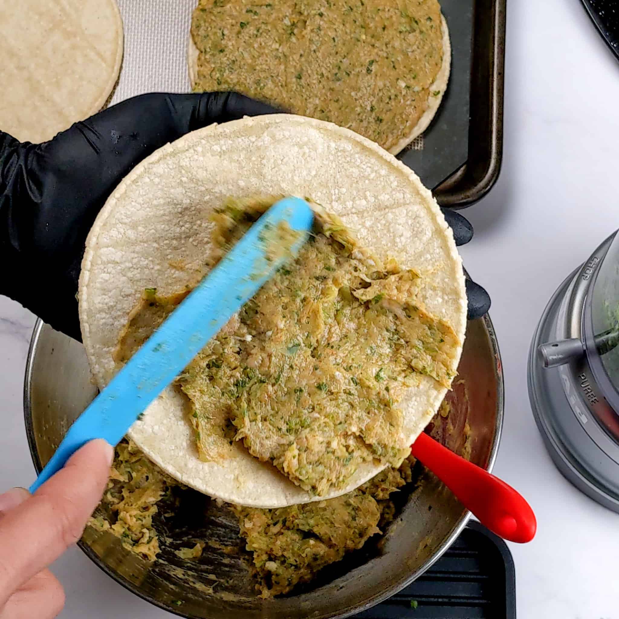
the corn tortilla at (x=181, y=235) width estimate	15.0 cm
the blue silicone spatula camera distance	33.2 cm
